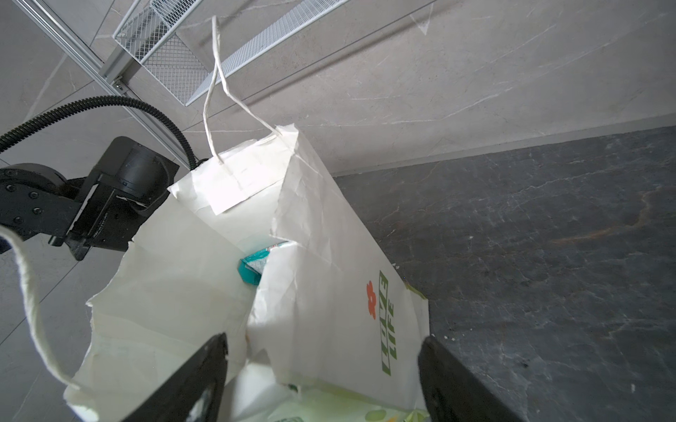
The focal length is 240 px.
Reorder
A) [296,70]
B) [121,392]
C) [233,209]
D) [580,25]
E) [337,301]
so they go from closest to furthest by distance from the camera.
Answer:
[337,301] → [121,392] → [233,209] → [580,25] → [296,70]

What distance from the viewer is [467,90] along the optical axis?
0.37 metres

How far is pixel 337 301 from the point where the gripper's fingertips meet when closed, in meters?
0.05

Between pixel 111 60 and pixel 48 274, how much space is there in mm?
488

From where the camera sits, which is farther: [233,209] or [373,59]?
[373,59]

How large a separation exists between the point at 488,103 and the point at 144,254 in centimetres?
49.7

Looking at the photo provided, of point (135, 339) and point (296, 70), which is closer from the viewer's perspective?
point (135, 339)

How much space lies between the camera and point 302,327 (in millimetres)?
107

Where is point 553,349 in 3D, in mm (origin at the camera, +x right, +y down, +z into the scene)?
(220, 124, 226)

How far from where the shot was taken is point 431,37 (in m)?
0.34

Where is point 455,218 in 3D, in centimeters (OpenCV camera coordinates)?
(20.0, 1.0, 35.5)

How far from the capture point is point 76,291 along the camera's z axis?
0.58 meters

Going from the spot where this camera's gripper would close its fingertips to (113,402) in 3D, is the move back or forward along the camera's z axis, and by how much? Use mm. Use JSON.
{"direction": "forward", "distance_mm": 60}

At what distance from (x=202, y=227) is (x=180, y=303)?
76 millimetres

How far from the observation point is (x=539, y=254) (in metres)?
0.28

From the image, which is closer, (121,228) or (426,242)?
(121,228)

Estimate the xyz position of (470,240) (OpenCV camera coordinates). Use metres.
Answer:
(0.203, 0.038, 0.325)

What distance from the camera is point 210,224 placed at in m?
0.27

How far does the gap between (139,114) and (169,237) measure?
654mm

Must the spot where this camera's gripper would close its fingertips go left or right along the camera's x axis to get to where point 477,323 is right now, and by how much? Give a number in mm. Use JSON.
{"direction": "right", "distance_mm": 176}

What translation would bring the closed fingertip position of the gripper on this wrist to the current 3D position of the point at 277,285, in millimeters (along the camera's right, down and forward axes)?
(-19, -19, 13)

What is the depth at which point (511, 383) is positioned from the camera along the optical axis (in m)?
0.23

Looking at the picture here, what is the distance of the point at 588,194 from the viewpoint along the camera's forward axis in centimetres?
29.0

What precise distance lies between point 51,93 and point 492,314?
0.95 metres

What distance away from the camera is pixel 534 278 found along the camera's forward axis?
266 mm

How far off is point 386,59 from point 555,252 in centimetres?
33.9

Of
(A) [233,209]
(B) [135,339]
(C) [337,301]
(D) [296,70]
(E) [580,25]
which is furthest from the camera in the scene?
(D) [296,70]
